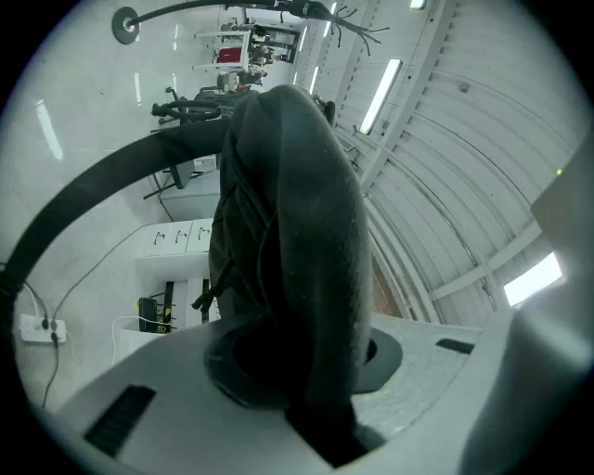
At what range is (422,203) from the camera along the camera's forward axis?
140.5cm

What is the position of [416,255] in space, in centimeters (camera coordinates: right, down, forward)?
(156.6, 26.3, 152.4)

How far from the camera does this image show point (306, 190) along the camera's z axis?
6.2 centimetres

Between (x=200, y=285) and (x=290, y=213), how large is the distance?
147.2 cm

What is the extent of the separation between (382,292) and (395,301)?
234mm

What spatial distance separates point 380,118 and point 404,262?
2.215 meters

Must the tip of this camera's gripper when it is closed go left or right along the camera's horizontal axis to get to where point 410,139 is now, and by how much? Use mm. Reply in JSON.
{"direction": "right", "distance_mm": 1504}

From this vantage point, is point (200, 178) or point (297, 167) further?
point (200, 178)

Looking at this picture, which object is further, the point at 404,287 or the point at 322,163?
the point at 404,287

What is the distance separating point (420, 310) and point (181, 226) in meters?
2.555

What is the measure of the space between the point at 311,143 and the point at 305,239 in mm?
48

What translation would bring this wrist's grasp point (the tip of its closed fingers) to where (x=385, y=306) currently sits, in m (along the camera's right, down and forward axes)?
(1.048, 0.802, 1.312)

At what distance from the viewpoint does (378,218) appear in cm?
167.9

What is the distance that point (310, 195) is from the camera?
0.062m

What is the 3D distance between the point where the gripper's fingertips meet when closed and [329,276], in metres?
0.064

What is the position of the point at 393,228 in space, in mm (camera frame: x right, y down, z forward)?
(1433, -106, 1854)

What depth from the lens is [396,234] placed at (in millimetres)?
1809

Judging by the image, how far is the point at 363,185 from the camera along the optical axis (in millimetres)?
2156

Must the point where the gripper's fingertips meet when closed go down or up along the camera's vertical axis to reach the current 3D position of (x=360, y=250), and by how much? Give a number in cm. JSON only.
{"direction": "up", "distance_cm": 4.7}

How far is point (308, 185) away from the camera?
0.062 meters

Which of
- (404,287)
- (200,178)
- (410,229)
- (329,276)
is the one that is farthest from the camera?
(410,229)

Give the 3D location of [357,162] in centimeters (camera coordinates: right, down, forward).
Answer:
(116.8, -142.6, 243.4)

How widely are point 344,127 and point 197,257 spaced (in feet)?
11.659

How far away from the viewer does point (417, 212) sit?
4.890 feet

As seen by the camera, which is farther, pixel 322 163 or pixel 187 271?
pixel 187 271

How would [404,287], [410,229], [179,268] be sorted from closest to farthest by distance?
[179,268] < [404,287] < [410,229]

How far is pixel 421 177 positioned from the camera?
1345mm
